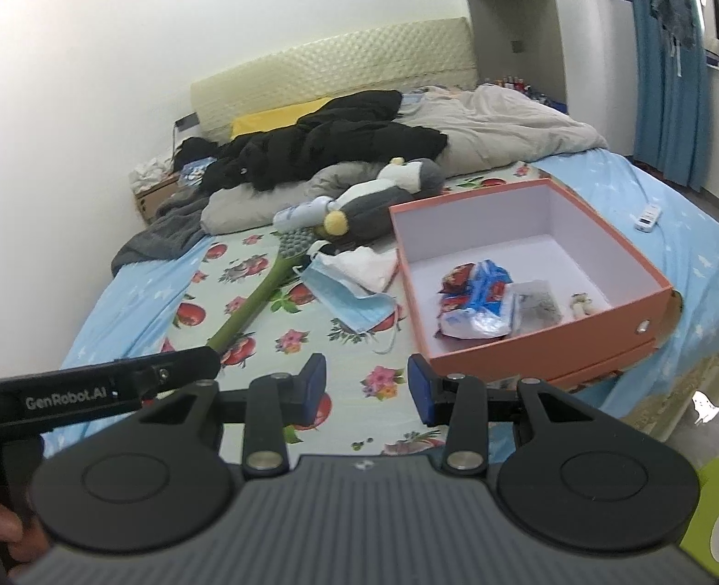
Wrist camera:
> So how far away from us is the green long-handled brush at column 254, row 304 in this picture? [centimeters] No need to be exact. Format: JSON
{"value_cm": 62}
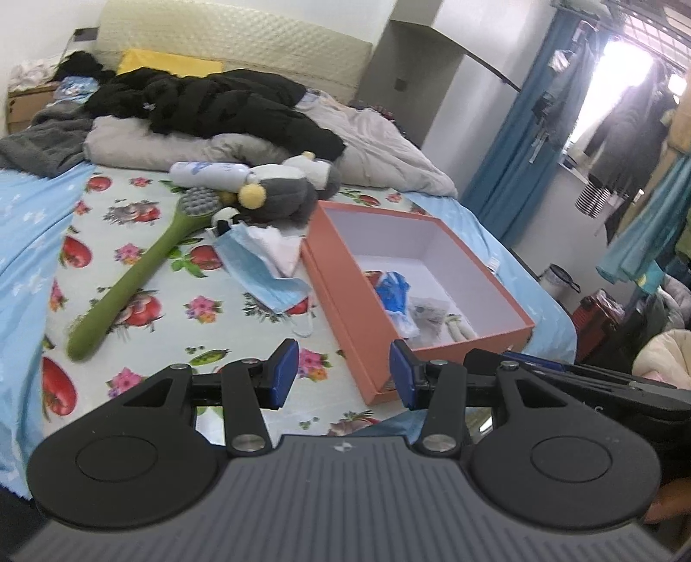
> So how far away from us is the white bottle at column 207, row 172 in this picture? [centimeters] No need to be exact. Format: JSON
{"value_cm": 61}
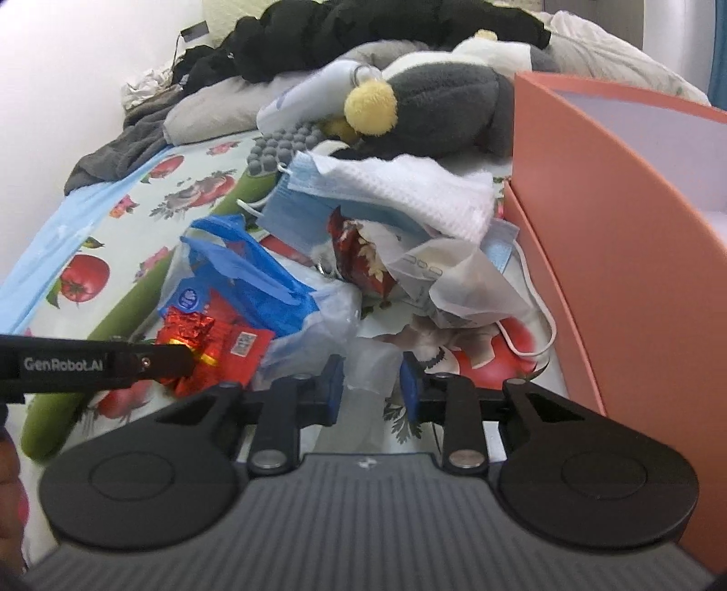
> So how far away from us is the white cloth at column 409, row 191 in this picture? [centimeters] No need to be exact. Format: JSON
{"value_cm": 20}
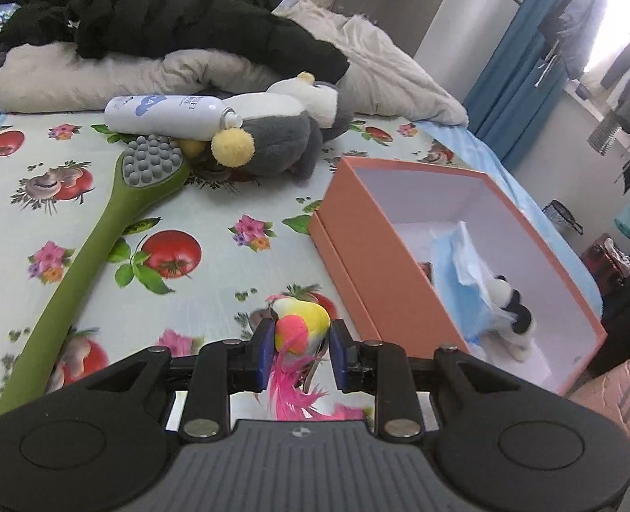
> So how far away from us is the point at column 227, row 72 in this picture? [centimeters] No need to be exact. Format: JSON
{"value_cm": 55}
